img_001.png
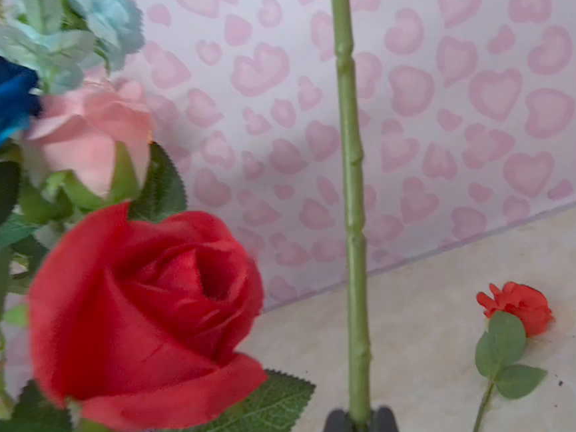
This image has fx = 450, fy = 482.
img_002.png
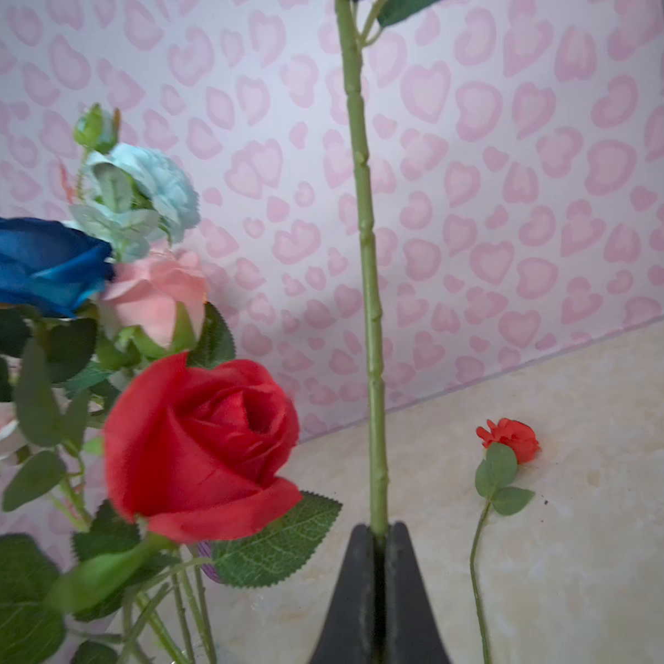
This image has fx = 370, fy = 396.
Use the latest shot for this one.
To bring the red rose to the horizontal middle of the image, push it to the right.
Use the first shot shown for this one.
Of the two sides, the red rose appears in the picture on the left.
